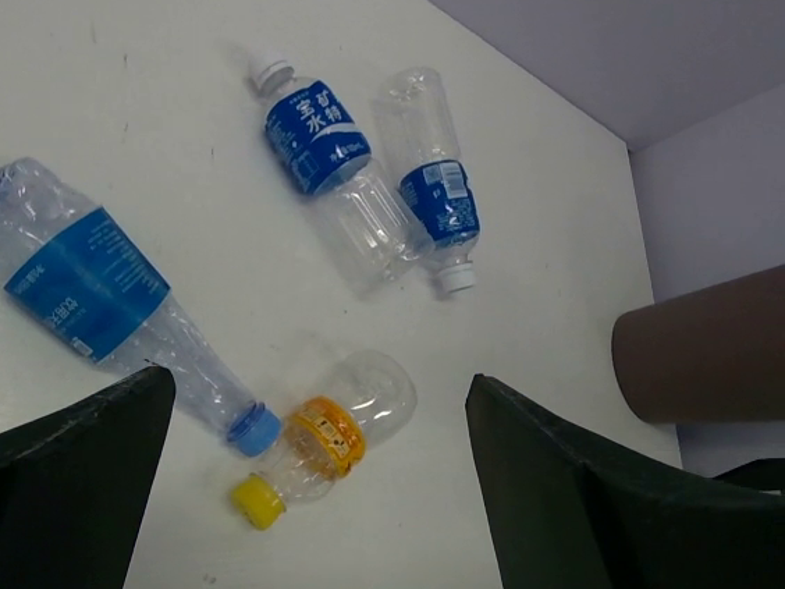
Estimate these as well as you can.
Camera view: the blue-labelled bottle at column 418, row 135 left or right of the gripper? right
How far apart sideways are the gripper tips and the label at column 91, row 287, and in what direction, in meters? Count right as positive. -0.13
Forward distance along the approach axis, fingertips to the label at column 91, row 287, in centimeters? 11
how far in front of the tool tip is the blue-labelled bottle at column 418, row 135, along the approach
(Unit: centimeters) 39
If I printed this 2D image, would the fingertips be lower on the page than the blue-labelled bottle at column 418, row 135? yes
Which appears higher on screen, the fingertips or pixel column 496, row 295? pixel column 496, row 295
